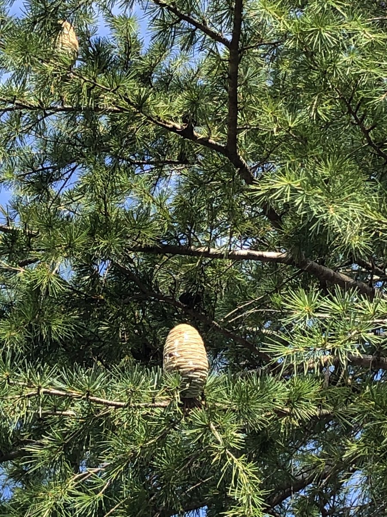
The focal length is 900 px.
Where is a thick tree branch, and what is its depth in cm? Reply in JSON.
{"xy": [265, 257], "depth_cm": 141.9}
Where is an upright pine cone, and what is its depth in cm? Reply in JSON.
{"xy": [186, 359], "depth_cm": 110.2}
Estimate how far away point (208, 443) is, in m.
1.099
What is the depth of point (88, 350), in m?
1.444
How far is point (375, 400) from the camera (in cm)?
117.0
